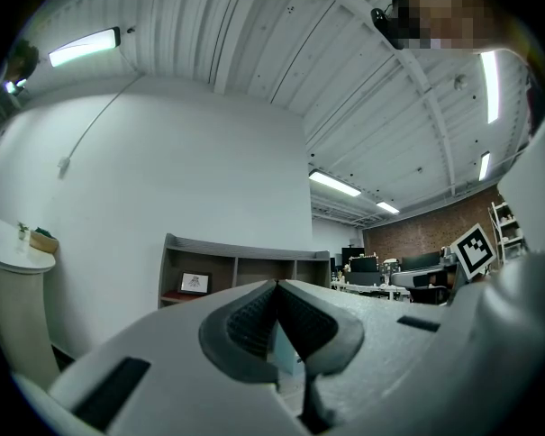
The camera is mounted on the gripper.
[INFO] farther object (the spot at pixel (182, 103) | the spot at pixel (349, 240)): spot at pixel (349, 240)
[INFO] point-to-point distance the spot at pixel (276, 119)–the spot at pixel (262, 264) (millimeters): 1311
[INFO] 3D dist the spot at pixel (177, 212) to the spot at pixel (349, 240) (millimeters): 5609
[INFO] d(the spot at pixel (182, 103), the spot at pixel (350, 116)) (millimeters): 1764
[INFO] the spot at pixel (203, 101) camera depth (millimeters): 866
